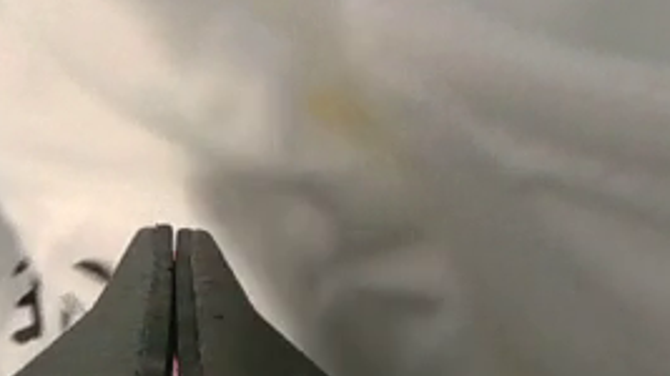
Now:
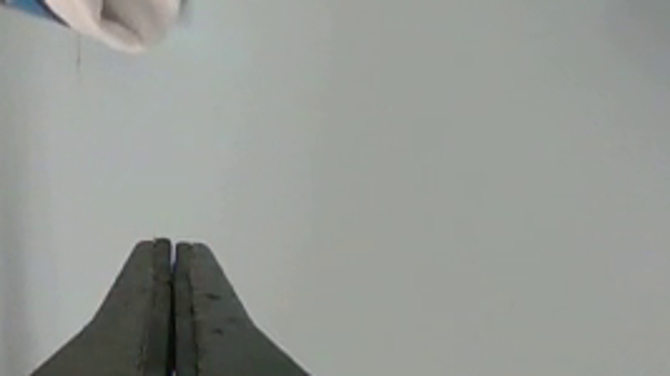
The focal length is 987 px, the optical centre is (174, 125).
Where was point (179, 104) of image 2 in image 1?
out of view
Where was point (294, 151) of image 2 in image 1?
out of view
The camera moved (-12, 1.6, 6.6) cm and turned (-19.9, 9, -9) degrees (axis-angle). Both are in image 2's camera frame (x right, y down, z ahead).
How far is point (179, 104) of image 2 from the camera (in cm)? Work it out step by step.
Match in image 1: out of view, so can't triangulate
Depth by eye: about 34.1 cm
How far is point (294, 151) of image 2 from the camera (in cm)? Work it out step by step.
Match in image 1: out of view, so can't triangulate
Depth by eye: about 28.9 cm
